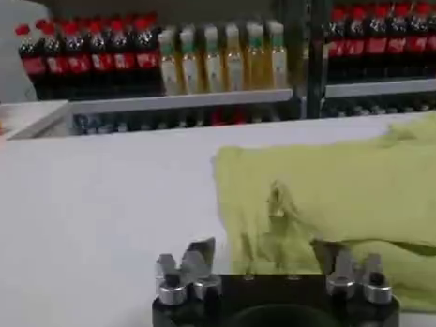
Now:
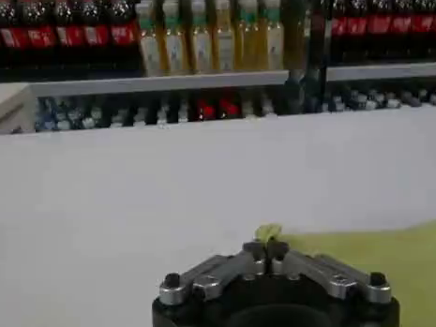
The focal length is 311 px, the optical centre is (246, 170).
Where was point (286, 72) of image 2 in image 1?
[289, 90]
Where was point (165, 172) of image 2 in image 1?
[170, 163]
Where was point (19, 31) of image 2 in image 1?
[61, 59]
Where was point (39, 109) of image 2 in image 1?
[74, 125]
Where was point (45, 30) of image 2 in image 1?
[82, 58]
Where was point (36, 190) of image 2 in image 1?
[73, 174]
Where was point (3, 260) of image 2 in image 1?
[50, 215]
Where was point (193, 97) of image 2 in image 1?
[208, 114]
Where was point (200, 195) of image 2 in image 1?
[194, 178]
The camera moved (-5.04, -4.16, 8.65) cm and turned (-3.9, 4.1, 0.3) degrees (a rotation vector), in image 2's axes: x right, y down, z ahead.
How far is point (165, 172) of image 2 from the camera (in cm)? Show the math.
Same point in image 1: (170, 163)
Lens distortion: small
Without the rotation = (170, 163) rotated by (3.9, -4.1, -0.3) degrees = (146, 142)
Shift in y = 142 − 172 = -30 px
Pixels from centre = 142 − 170 = -28 px
Depth = (focal length × move down − pixels from centre × move ahead) ÷ shift = (311 × (-4.16) − (-28) × 8.65) ÷ (-30) = (-1293.76 − (-242.2)) ÷ (-30) = -1051.56 ÷ (-30) = 35.1 cm
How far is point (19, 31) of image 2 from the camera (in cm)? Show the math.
Same point in image 1: (61, 59)
Lens distortion: small
Without the rotation = (61, 59) rotated by (3.9, -4.1, -0.3) degrees = (23, 30)
Shift in x = 23 − 19 = 4 px, too small to triangulate
Depth by eye ≈ 82.1 cm
